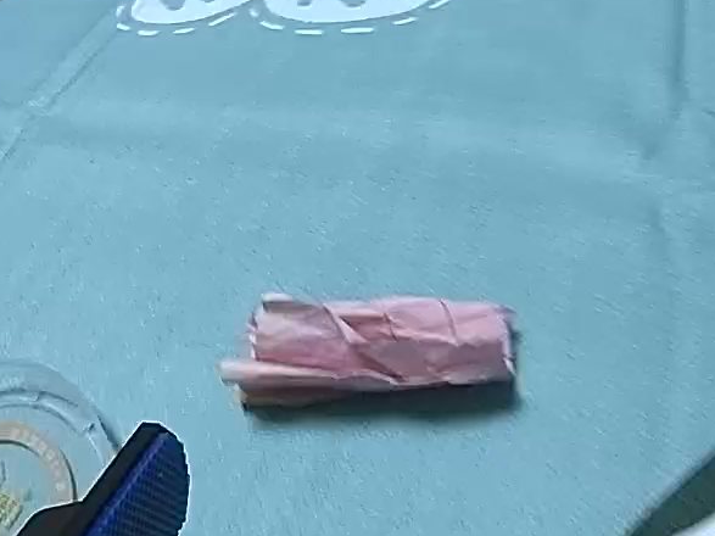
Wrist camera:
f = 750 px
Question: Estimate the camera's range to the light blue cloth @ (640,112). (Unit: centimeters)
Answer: Around 24.5 centimeters.

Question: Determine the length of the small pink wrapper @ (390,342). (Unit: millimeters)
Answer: That's around 60 millimeters.

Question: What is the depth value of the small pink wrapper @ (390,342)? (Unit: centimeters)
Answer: 16.2 centimeters, roughly.

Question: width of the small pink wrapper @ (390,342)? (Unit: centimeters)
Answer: About 2.1 centimeters.

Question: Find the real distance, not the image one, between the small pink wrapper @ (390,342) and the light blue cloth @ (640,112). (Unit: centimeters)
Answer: Around 12.9 centimeters, point to point.

